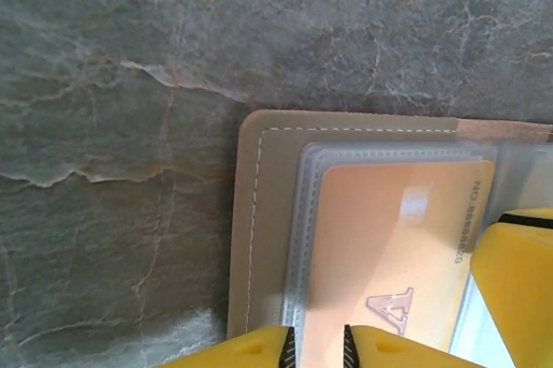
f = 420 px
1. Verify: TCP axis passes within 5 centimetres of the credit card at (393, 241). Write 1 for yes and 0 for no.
1
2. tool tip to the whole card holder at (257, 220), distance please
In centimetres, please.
3.1 centimetres
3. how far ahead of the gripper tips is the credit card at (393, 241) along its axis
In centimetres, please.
2.1 centimetres
